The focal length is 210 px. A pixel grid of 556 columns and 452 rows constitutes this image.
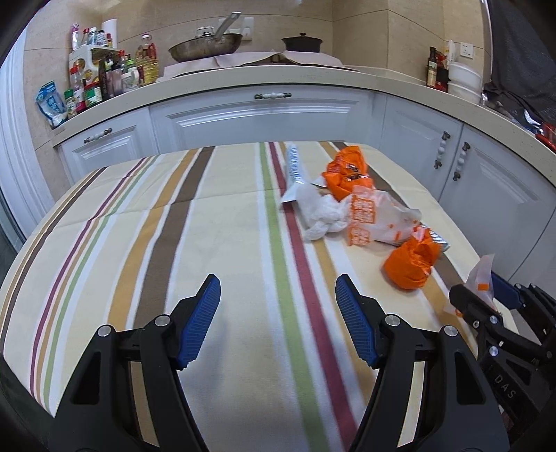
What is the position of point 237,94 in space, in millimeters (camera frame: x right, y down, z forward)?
(-125, -394, 558)

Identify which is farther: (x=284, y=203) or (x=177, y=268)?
(x=284, y=203)

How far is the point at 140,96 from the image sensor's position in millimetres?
449

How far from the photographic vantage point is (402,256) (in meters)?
0.15

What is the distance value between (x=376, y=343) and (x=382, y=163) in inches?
14.65

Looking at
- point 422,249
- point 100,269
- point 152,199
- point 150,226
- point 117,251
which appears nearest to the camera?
point 422,249

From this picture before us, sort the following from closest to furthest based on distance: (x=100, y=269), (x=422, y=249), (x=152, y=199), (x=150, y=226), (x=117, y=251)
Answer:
(x=422, y=249) → (x=100, y=269) → (x=117, y=251) → (x=150, y=226) → (x=152, y=199)

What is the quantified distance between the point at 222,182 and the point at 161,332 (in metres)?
0.26

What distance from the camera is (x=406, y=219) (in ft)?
0.57

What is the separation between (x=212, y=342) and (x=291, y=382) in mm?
62

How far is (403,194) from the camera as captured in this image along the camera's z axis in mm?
276

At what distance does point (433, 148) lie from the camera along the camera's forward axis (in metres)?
0.50

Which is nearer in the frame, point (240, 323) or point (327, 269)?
point (240, 323)

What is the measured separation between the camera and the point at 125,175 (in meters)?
0.36

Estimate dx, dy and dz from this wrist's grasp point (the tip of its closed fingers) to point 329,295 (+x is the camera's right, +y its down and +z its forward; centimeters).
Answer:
(4.1, 2.2, 3.2)

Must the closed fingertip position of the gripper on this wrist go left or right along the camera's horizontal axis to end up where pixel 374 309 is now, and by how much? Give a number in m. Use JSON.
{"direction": "right", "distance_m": 0.041}

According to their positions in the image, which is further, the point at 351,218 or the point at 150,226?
the point at 150,226

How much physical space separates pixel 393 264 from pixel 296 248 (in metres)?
0.09

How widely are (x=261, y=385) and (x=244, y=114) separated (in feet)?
2.23

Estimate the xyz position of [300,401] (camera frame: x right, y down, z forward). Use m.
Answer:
(0.013, 0.110, 0.100)

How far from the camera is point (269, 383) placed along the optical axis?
110 millimetres

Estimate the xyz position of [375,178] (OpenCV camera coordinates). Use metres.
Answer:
(0.153, -0.072, 0.310)

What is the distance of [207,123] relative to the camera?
0.59m

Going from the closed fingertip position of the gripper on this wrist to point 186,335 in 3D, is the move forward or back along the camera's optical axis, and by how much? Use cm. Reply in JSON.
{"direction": "back", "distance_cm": 6.0}

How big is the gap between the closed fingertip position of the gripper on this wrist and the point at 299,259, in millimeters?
64

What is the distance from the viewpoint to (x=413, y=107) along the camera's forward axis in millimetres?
517

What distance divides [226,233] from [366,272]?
0.469ft
